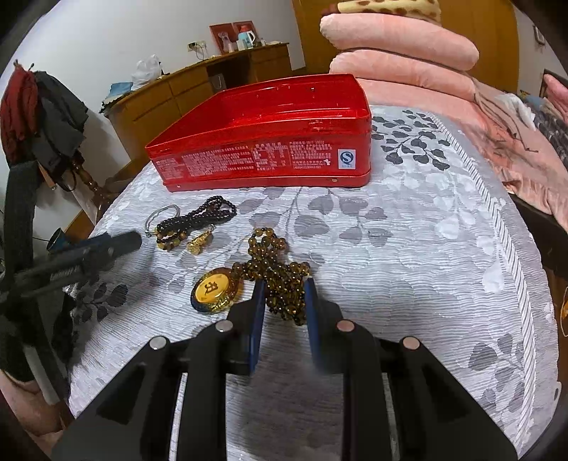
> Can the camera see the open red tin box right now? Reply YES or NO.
YES
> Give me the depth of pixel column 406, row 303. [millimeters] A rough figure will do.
116
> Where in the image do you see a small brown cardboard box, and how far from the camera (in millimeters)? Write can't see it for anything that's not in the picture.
can't see it
